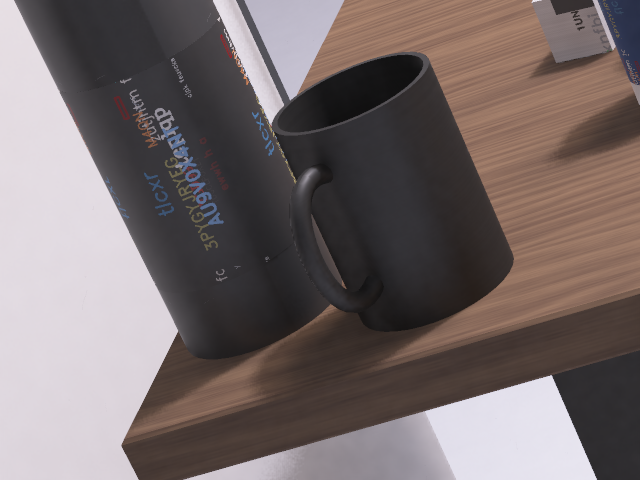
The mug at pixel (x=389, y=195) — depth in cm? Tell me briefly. Measured from the camera, the mug at pixel (x=389, y=195) is 105.6 cm away.
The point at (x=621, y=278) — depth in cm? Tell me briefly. Measured from the camera, the point at (x=621, y=278) is 103.8 cm away.
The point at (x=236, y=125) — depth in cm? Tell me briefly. Measured from the camera, the point at (x=236, y=125) is 111.2 cm away.
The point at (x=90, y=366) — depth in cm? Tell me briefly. Measured from the camera, the point at (x=90, y=366) is 141.1 cm away.
